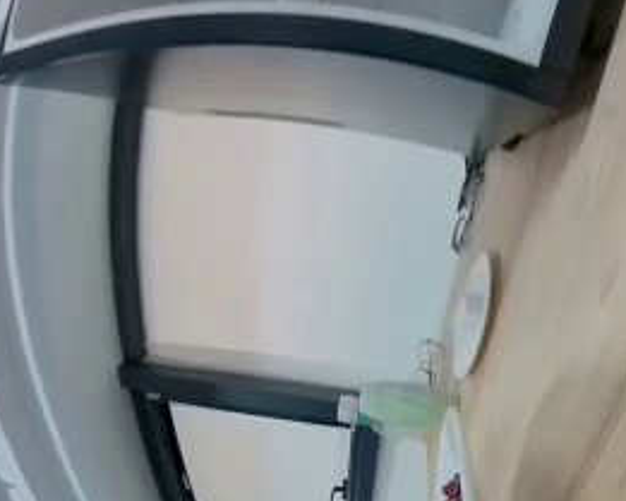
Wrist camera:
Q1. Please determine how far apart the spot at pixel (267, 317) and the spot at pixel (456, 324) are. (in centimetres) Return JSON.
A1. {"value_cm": 84}

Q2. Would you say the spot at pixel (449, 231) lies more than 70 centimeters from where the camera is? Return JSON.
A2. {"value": true}

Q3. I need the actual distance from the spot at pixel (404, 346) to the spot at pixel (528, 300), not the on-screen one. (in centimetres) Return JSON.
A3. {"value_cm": 90}

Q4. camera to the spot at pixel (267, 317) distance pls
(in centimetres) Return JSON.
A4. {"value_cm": 121}

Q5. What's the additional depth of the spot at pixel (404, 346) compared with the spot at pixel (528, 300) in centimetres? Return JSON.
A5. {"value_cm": 86}

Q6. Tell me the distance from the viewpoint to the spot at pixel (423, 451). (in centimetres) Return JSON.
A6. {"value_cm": 111}

